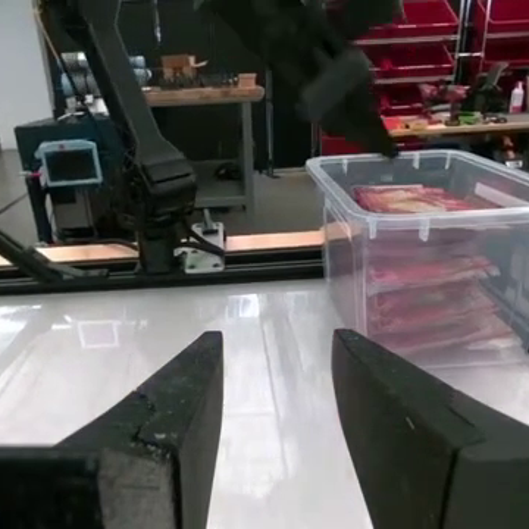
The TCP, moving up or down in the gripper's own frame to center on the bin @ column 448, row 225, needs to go 0.035 meters down.
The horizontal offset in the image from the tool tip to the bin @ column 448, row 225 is 0.144 meters right.
